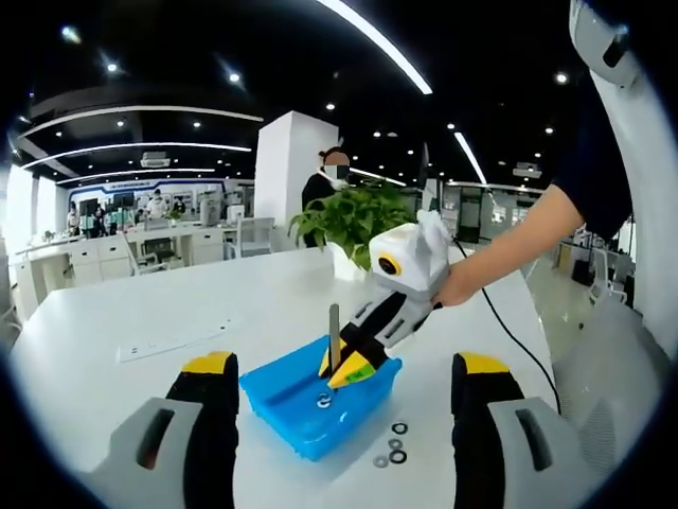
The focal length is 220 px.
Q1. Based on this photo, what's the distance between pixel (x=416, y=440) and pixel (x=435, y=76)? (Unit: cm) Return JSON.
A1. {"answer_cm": 332.0}

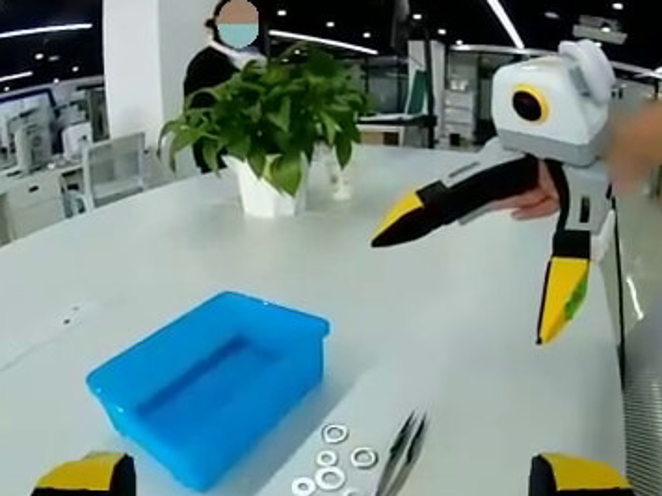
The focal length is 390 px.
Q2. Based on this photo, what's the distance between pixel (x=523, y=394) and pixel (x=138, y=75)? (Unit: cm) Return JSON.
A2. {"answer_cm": 361.0}

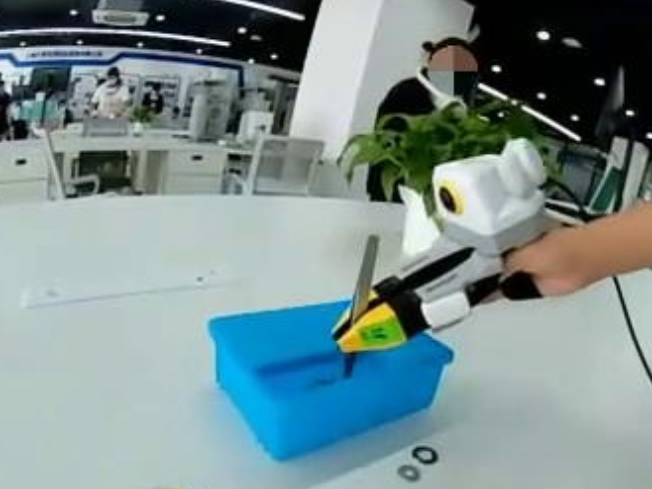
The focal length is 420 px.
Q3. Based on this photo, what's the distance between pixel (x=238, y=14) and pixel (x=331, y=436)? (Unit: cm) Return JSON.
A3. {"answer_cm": 594.9}

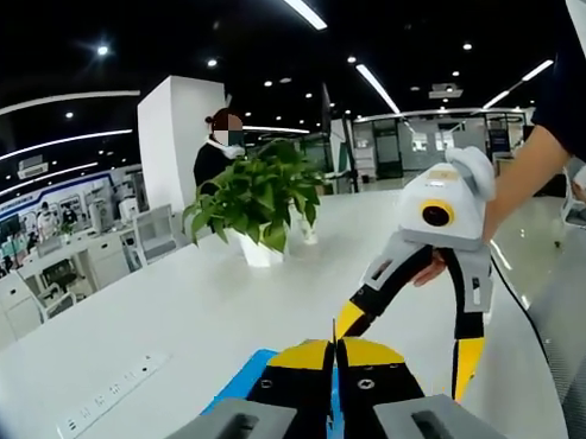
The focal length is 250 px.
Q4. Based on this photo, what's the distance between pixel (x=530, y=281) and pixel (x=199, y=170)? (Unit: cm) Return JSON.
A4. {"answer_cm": 270.1}

